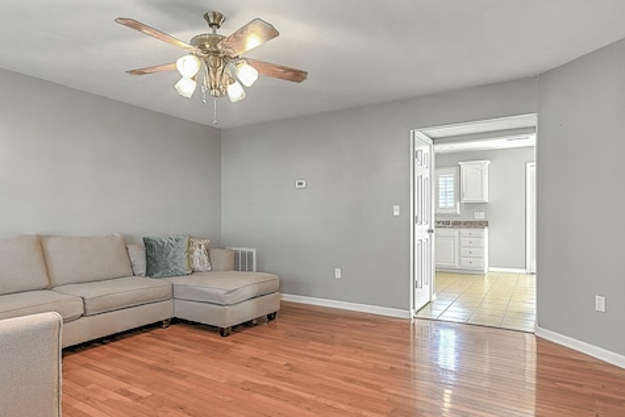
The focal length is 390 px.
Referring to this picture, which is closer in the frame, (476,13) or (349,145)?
(476,13)

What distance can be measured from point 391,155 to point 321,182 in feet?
3.16

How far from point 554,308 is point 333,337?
202 centimetres

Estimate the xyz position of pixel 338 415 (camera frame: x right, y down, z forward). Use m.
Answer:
(0.15, 1.17, 2.16)

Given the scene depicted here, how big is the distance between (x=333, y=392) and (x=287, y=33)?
2.47m

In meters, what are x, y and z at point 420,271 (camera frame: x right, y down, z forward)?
(1.28, 0.75, 4.55)

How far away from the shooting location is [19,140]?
3591 mm

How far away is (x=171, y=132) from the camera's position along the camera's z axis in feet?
16.7

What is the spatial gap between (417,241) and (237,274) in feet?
6.84

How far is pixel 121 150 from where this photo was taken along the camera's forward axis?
14.7 ft

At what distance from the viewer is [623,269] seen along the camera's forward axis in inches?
113

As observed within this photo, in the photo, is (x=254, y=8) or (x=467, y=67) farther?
(x=467, y=67)

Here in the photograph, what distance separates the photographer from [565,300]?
3.37m

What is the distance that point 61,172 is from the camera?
390cm

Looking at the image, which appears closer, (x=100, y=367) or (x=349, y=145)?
(x=100, y=367)

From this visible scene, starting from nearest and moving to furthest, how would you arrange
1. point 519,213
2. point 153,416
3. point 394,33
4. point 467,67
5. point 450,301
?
point 153,416
point 394,33
point 467,67
point 450,301
point 519,213

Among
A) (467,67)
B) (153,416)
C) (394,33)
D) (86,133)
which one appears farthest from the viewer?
(86,133)

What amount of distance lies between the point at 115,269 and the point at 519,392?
374 centimetres

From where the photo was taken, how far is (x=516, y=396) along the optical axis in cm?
240

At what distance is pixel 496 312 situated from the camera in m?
4.49

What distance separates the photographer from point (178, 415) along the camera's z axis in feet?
7.10

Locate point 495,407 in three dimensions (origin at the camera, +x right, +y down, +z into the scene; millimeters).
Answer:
(1082, 1176, 2259)

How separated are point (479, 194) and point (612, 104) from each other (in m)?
4.74
